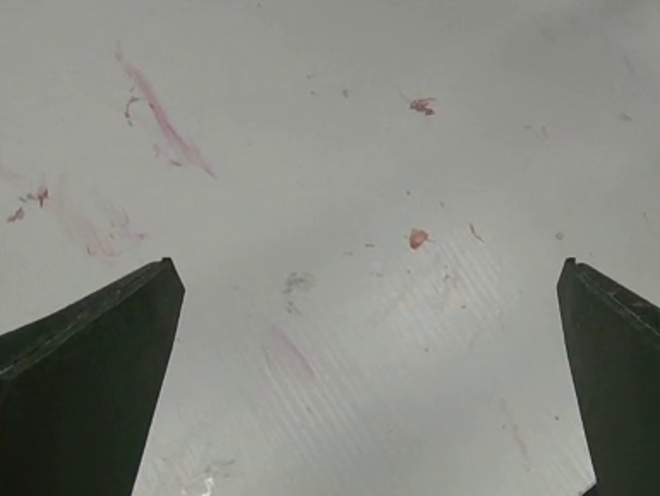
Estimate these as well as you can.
Compute the depth of point 633,316 in camera coordinates. Reply in plain English.

That's 106 mm.

Given point 235,215 and point 83,368, return the one closer to the camera. Reply in plain English.

Point 83,368, by the look of it.

What's the distance to point 475,378 from the camera position? Reply in plain English.

Estimated at 357 mm.

